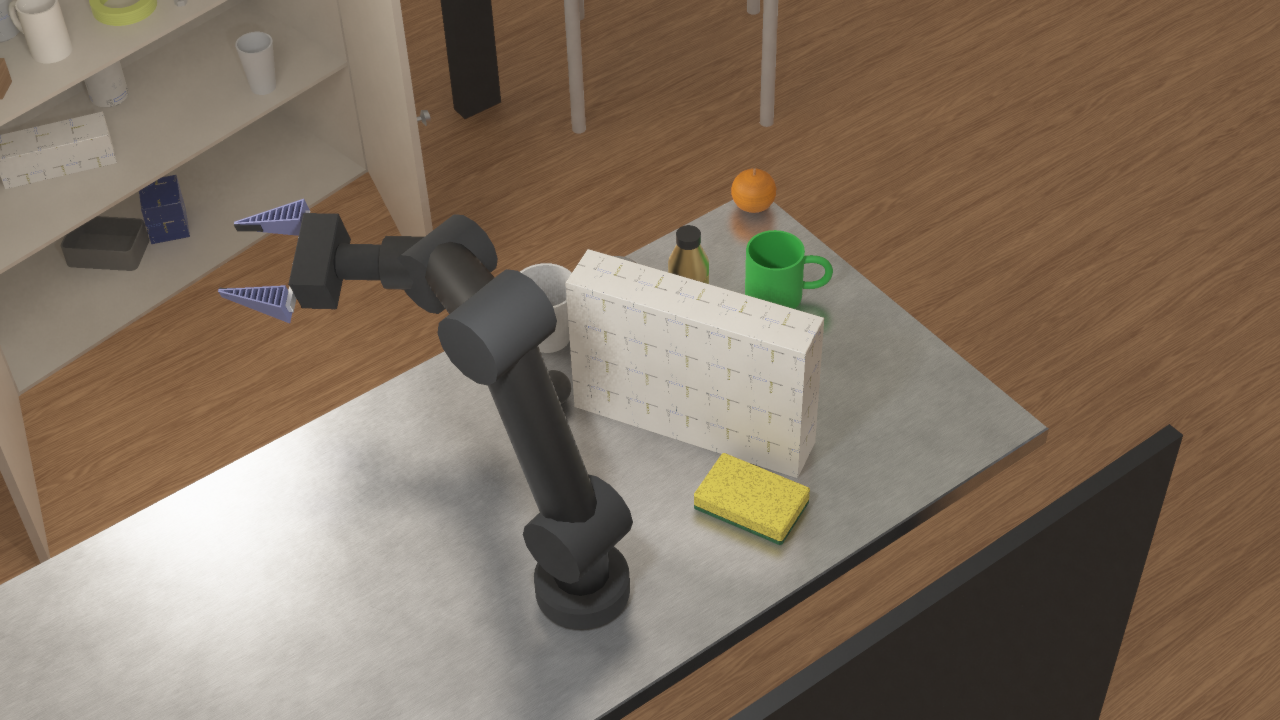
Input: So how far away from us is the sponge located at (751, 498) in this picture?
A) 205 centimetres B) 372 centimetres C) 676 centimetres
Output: A
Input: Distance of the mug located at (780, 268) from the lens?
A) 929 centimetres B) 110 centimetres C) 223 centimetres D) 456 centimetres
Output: C
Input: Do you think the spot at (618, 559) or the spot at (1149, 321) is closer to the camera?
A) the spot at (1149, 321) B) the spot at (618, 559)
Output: B
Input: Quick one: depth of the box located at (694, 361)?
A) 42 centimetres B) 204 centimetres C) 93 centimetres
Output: B
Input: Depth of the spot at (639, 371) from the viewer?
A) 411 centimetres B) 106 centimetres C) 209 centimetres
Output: C
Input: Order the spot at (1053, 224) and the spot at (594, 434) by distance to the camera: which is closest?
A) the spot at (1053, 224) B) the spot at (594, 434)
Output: B
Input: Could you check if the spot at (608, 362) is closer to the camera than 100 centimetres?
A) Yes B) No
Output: B
